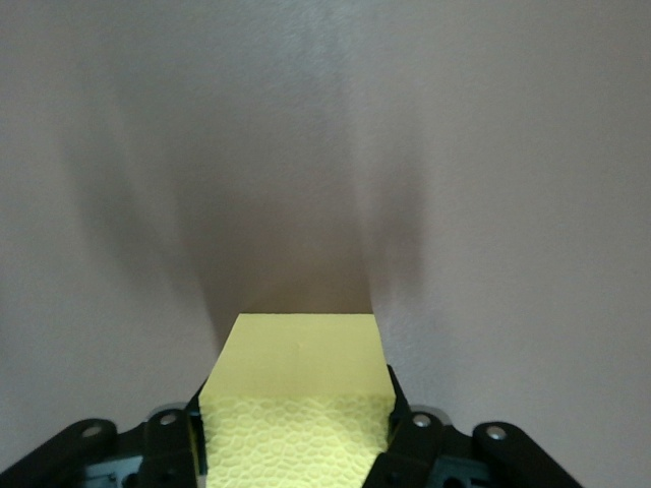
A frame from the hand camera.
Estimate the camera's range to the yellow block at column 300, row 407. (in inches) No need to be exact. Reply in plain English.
From the lens, the yellow block at column 300, row 407 is about 5 inches away.
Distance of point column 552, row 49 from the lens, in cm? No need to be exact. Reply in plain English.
The z-distance from the camera to point column 552, row 49 is 15 centimeters.
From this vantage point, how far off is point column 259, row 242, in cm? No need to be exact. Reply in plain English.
Point column 259, row 242 sits 17 centimeters from the camera.
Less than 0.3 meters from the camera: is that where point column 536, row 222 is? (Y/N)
Y
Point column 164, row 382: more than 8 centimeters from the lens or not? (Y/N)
Y
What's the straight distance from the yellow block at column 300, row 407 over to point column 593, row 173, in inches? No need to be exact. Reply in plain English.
The Euclidean distance from the yellow block at column 300, row 407 to point column 593, row 173 measures 6 inches.
